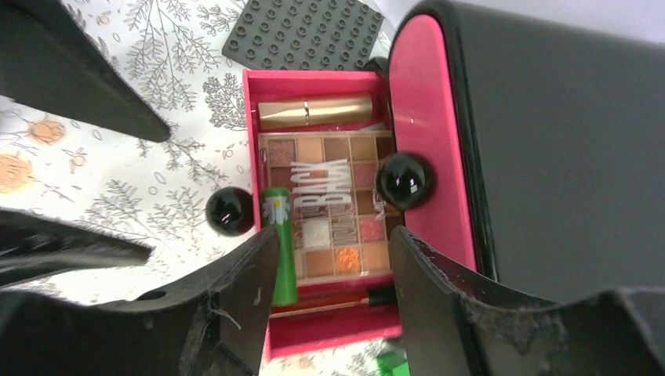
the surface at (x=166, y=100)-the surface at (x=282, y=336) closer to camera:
surface at (x=282, y=336)
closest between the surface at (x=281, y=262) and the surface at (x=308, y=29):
surface at (x=281, y=262)
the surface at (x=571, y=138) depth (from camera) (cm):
17.2
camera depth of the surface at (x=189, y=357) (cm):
6.0
